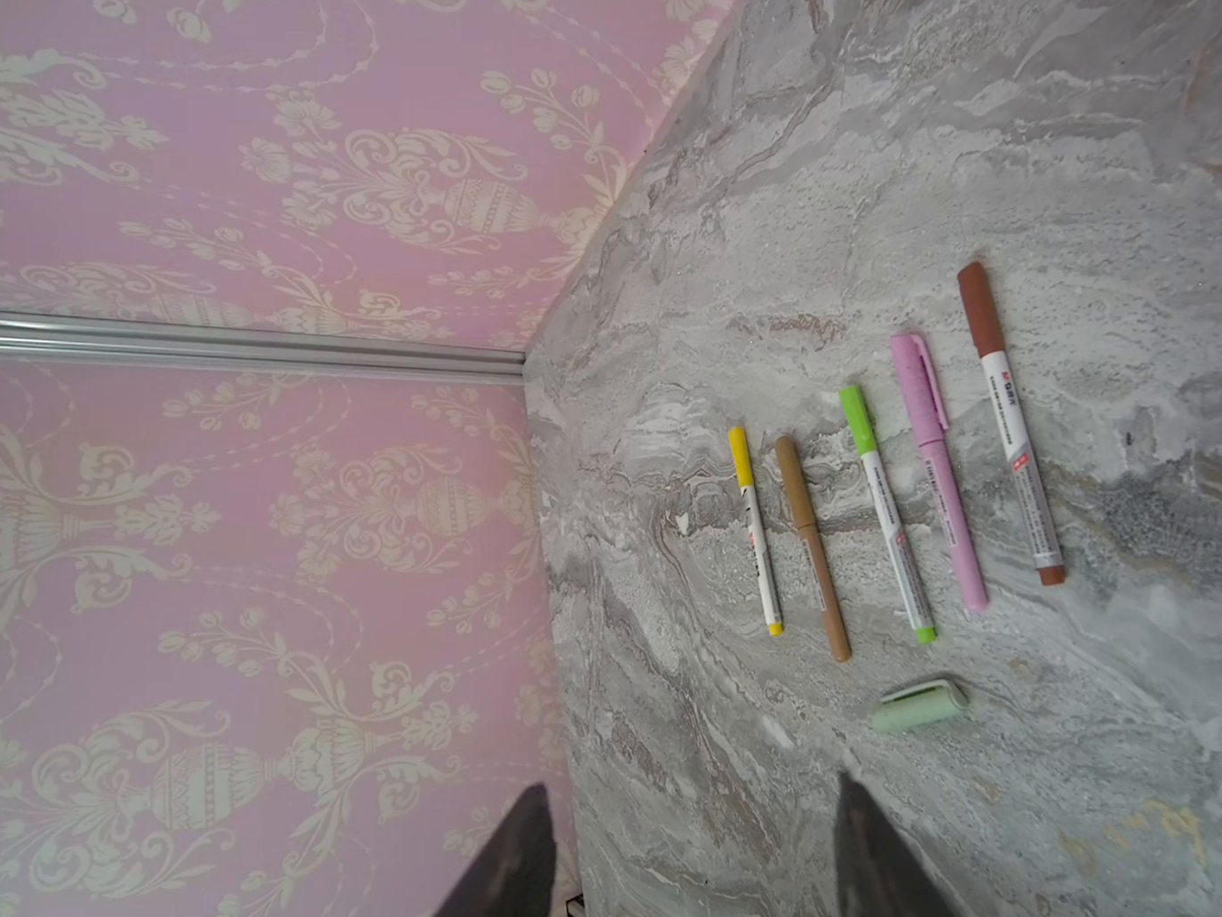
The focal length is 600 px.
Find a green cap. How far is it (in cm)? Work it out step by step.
Position in the image: (852, 398)
Edges: (847, 388), (870, 452)
Span in pixels = sqrt((870 - 847)^2 + (452 - 388)^2) = 68 px
Actual span: about 3.8 cm
Distance from the camera = focal length * actual span / span in pixels = 600 * 3.8 / 68 = 33.5 cm
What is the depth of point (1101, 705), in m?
0.249
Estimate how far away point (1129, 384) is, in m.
0.238
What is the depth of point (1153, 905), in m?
0.236
